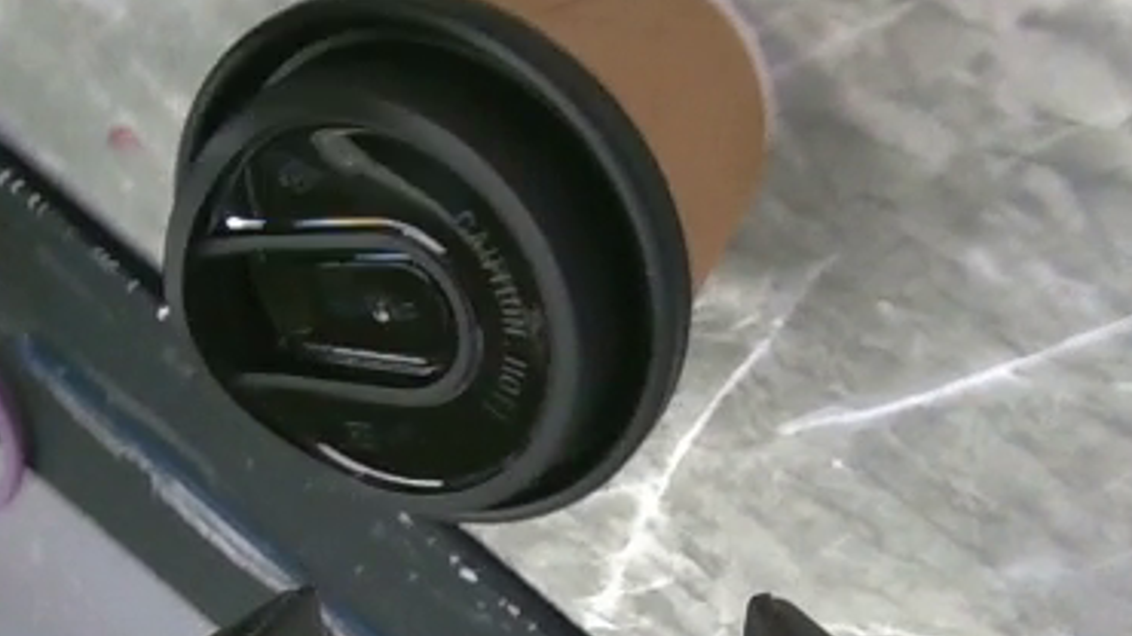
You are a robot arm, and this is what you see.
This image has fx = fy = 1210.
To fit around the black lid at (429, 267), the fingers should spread 9 centimeters.
